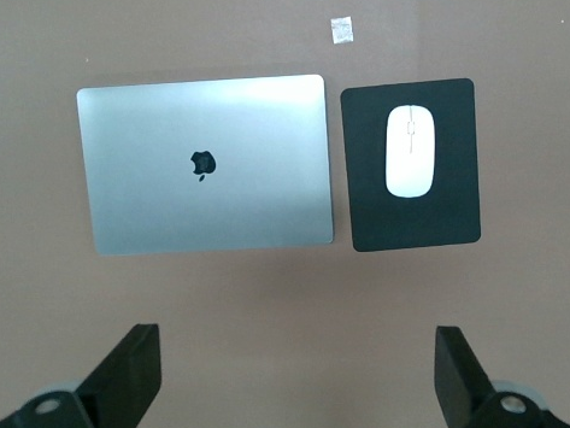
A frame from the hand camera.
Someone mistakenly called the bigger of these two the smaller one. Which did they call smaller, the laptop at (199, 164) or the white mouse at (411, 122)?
the laptop
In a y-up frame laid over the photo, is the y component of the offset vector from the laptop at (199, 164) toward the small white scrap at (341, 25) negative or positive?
positive
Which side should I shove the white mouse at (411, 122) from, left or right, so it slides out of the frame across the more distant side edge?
right
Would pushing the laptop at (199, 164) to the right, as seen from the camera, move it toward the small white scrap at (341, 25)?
yes
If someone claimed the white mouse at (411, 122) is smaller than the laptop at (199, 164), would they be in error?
no
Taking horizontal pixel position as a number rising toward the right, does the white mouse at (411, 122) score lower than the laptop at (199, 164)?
no
